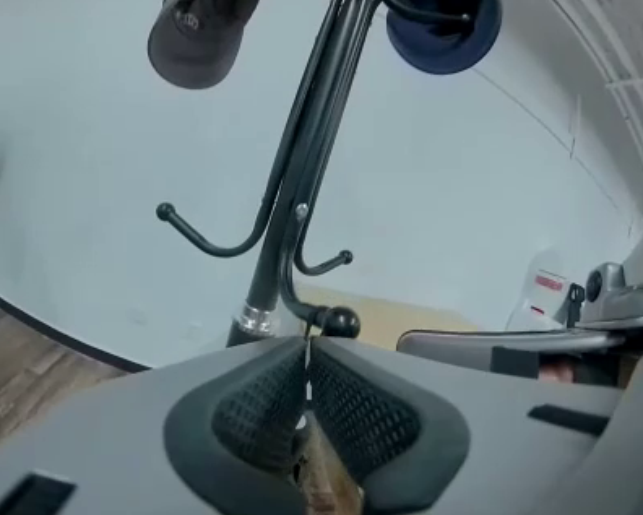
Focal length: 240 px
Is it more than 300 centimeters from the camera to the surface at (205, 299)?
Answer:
No
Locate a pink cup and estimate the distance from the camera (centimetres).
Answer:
Can't see any pink cup
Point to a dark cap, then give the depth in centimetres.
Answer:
(208, 4), 22.0 centimeters
